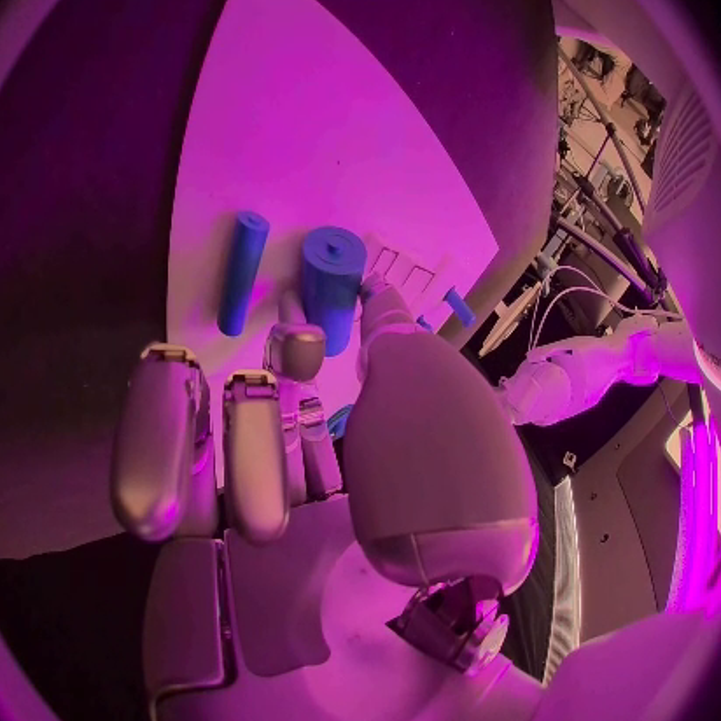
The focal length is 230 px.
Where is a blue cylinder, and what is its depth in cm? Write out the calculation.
Pixel: (249, 231)
Edge pixels: (229, 335), (254, 213)
Size in pixels = √((254 − 229)² + (335 − 213)²) = 125 px
Physical size ≈ 4.9 cm
Distance from the camera = focal length × physical size / size in pixels = 230 × 4.9 / 125 = 9.0 cm
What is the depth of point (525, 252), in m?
0.430
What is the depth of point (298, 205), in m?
0.101
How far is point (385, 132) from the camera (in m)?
0.096
